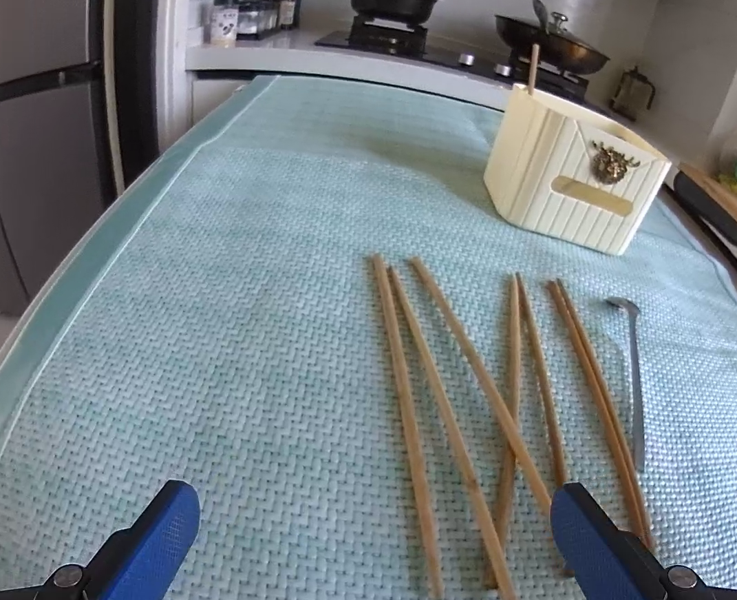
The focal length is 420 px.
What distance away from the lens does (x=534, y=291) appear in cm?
32.4

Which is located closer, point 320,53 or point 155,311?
point 155,311

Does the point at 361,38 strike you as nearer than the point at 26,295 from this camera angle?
Yes

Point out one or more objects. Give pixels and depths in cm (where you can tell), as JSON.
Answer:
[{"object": "cream utensil holder", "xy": [576, 178], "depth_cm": 35.9}, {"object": "light blue mat", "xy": [239, 336], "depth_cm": 23.7}, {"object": "metal spoon", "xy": [634, 377], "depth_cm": 26.3}, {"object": "fridge", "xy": [5, 116]}]

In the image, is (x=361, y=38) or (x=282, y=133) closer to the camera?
(x=282, y=133)

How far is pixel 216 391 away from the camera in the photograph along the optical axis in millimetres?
206

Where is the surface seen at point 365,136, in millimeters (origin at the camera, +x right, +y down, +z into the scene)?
(-5, -211, 521)

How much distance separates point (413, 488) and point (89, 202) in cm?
102.0

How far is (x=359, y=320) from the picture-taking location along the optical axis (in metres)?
0.27

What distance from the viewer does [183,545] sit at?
91 mm

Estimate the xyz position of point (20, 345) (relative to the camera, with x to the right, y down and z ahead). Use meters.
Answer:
(-0.219, 0.018, 0.201)

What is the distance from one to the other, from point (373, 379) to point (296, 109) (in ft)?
1.59

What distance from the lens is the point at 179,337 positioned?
0.752ft

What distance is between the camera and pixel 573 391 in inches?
9.76

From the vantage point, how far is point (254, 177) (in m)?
0.39

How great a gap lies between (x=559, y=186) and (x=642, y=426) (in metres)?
0.23

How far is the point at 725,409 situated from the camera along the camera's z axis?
0.27 meters

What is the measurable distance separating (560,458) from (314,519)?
5.26 inches
